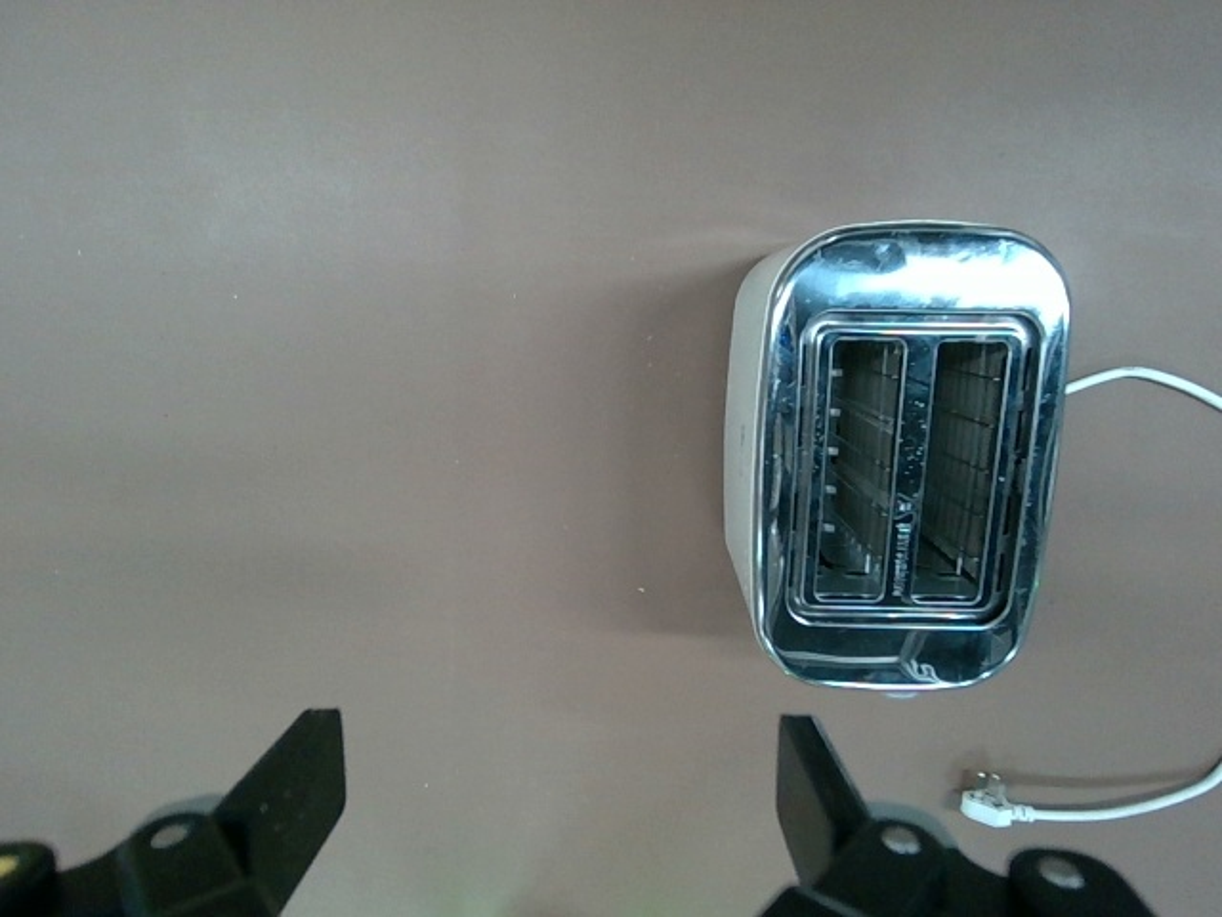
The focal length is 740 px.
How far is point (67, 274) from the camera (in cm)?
55.9
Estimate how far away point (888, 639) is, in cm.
39.8
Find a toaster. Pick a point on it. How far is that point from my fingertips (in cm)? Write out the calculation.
Where the fingertips would meet: at (567, 730), depth ≈ 16.4 cm
Toaster: at (905, 480), depth ≈ 37.9 cm
Forward = object depth - fingertip depth = 37.9 - 16.4 = 21.5 cm
Right of the fingertips ≈ 16.0 cm
Down from the fingertips ≈ -5.0 cm
Distance = √(forward² + right² + down²) = √(21.5² + 16.0² + (-5.0)²) = 27.3 cm
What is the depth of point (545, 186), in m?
0.533
